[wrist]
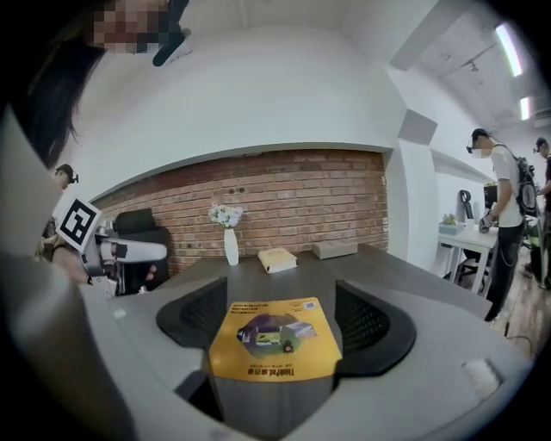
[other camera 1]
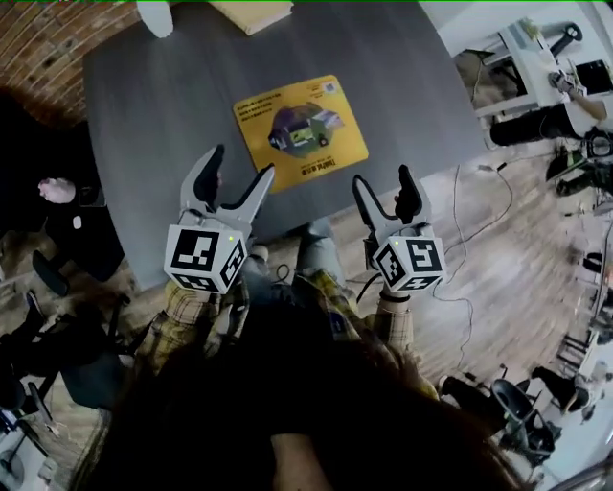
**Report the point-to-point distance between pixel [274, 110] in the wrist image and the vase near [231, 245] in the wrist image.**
0.822 metres

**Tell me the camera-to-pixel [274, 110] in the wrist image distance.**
0.632 metres

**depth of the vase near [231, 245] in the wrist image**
0.695 metres

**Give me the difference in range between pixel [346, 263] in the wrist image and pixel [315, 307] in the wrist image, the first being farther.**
0.249 metres

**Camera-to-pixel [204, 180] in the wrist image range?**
0.811 metres

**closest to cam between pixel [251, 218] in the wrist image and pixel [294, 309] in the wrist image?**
pixel [294, 309] in the wrist image

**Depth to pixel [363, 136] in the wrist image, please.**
0.640 metres

